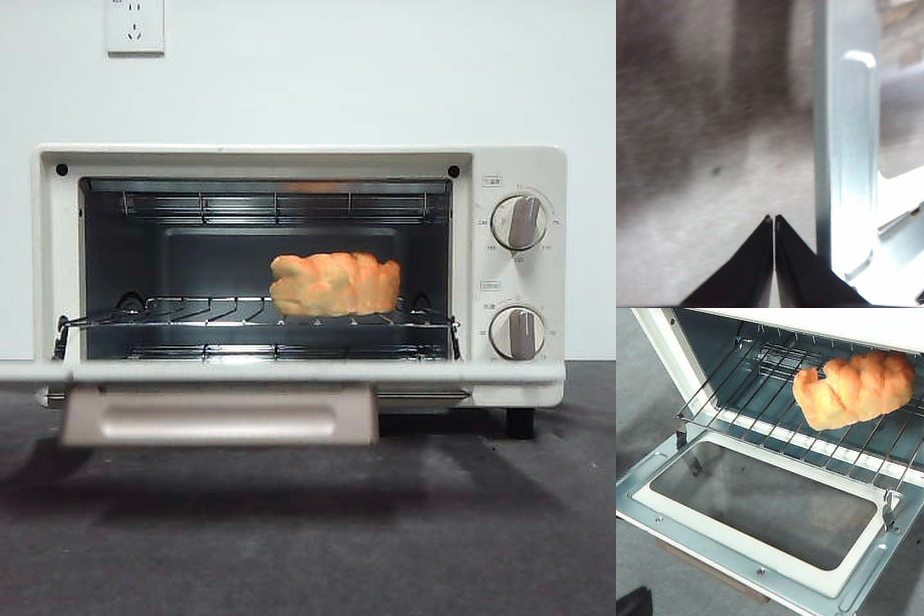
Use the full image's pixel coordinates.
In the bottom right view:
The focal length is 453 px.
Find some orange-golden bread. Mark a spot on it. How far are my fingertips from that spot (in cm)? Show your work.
Where the fingertips would meet: at (796, 599), depth ≈ 12.3 cm
Orange-golden bread: at (855, 387), depth ≈ 38.7 cm
Forward = object depth - fingertip depth = 38.7 - 12.3 = 26.4 cm
Right of the fingertips ≈ 5.3 cm
Down from the fingertips ≈ -11.7 cm
Straight-line distance = √(forward² + right² + down²) = √(26.4² + 5.3² + (-11.7)²) = 29.4 cm
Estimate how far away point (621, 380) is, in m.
0.696
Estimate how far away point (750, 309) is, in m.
0.354
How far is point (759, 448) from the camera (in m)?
0.511
